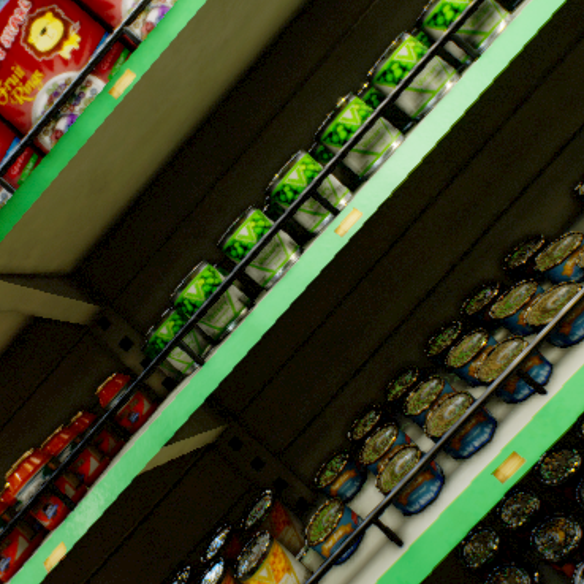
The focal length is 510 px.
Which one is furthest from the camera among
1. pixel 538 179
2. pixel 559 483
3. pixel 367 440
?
pixel 538 179

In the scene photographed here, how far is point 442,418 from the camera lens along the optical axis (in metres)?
1.32

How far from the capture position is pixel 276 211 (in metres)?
1.44

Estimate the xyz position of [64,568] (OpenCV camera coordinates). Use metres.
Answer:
(-0.81, 0.97, 1.71)

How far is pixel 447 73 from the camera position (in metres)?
1.22

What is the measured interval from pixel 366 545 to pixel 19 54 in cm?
148

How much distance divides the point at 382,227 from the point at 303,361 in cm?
52

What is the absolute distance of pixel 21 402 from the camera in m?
1.68

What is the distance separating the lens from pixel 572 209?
5.91 ft

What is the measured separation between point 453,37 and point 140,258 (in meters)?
1.12

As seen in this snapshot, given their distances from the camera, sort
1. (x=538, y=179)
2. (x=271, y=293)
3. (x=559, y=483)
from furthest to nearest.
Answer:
(x=538, y=179) → (x=559, y=483) → (x=271, y=293)

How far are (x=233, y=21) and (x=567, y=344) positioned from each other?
1132 mm

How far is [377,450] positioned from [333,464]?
225 millimetres

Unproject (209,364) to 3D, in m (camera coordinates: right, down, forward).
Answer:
(-0.19, 0.16, 1.13)

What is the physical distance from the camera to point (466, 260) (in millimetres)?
1781

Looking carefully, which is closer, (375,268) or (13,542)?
(13,542)

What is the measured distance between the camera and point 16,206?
3.49ft

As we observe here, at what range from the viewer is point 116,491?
1106mm

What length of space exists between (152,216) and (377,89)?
83cm

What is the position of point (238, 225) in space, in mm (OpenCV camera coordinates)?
(-133, -159, 1187)

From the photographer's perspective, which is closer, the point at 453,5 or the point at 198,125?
the point at 453,5

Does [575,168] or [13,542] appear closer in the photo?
[13,542]

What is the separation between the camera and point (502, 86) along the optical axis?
1773 mm
